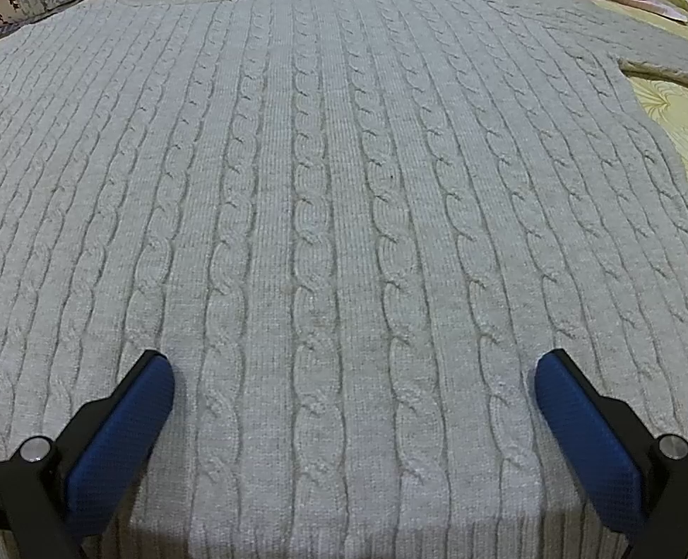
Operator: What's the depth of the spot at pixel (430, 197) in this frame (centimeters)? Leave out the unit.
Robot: 13.9
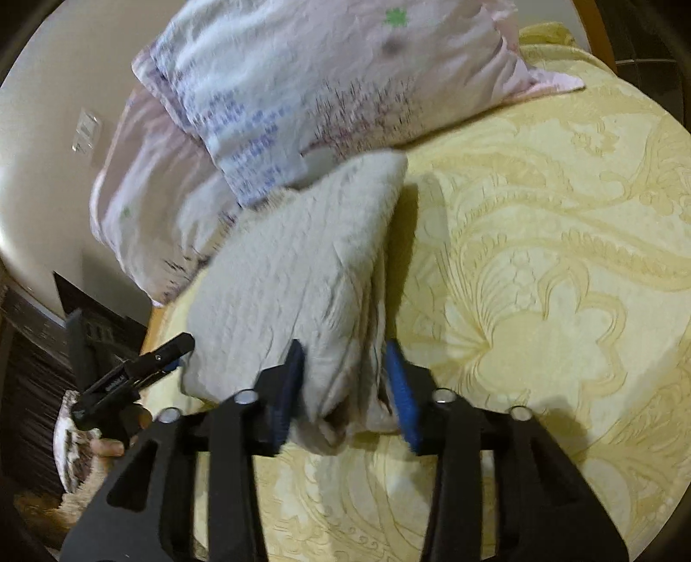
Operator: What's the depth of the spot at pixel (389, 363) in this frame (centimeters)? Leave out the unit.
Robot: 10.5
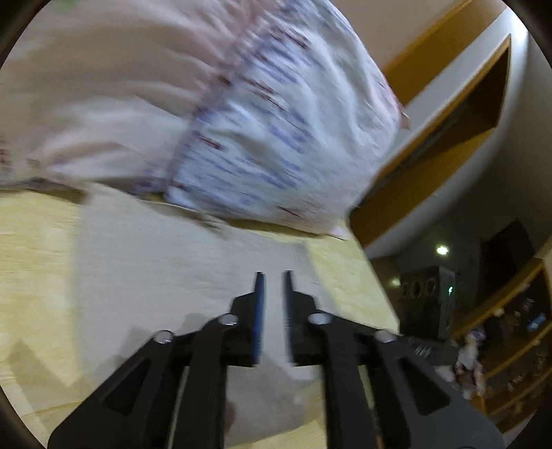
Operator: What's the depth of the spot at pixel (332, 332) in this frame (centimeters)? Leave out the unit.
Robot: 6.9
